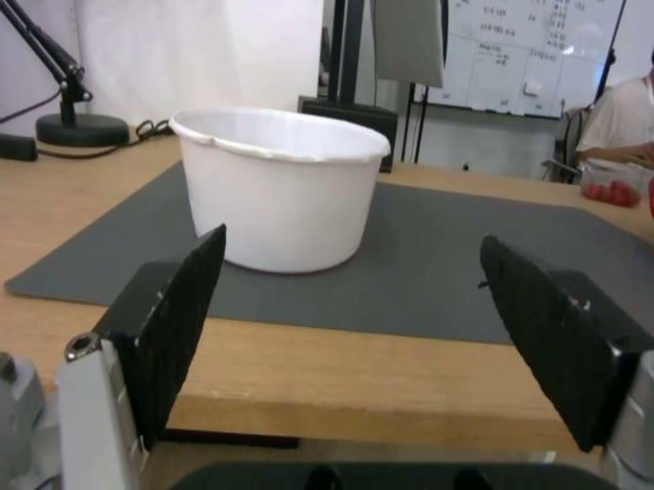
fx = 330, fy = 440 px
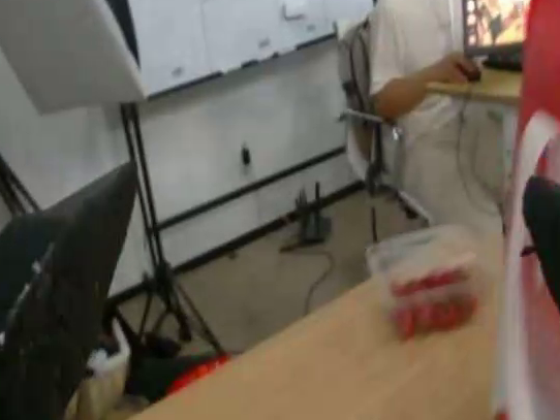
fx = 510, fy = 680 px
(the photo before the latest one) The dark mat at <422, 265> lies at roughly 362 millimetres from the camera.
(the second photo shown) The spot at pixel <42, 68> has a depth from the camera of 1534 millimetres.
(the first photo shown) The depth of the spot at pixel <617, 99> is 1759 millimetres.
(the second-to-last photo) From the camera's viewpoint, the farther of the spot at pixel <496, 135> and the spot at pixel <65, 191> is the spot at pixel <496, 135>.
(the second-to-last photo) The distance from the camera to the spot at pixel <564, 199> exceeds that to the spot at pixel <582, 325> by 627 millimetres.
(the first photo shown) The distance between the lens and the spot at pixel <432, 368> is 236 millimetres.
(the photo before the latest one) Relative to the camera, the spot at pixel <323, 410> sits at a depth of 204 millimetres.
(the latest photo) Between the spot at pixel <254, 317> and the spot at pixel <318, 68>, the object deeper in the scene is the spot at pixel <318, 68>.
